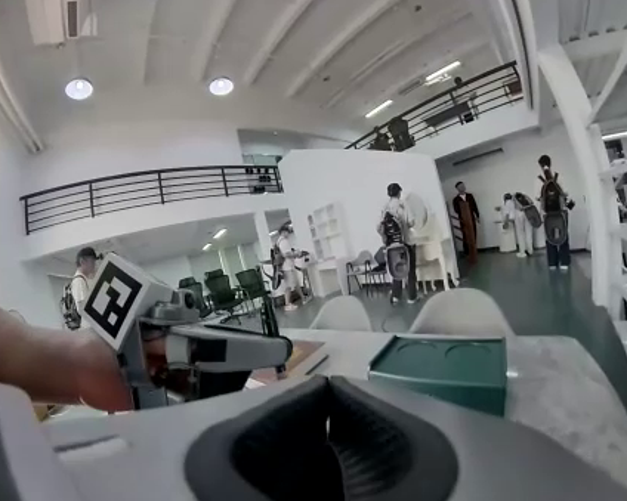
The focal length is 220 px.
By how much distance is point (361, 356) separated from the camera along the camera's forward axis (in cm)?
62.8

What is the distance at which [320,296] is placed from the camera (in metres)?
5.144

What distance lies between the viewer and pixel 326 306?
116.1 cm

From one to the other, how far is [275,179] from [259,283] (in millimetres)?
3343

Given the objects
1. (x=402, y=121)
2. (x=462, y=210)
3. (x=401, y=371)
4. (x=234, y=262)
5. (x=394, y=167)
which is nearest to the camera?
(x=401, y=371)

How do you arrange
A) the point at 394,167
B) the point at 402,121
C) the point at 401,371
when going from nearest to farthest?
1. the point at 401,371
2. the point at 394,167
3. the point at 402,121

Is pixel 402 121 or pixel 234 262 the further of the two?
pixel 234 262

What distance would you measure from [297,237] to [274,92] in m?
5.002

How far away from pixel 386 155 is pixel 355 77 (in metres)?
4.557

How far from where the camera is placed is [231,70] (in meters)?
5.284

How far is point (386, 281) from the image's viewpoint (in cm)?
417.2

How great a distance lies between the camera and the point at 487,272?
3.333 m

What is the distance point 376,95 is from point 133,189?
27.084 feet

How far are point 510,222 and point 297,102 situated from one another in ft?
24.210

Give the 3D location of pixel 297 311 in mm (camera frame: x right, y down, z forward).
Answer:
(-324, 1233, 4431)

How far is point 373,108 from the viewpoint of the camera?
7.876 metres

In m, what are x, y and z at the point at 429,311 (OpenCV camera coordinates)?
(0.457, 0.237, 0.793)

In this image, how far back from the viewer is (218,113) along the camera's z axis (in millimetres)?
5701

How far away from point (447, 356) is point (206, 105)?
7535mm

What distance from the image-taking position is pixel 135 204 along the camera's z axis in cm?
442.0

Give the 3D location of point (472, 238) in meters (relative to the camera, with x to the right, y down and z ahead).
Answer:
(3.439, -0.301, 4.193)

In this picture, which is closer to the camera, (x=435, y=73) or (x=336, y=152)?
(x=336, y=152)

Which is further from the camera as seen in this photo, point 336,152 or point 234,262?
point 234,262
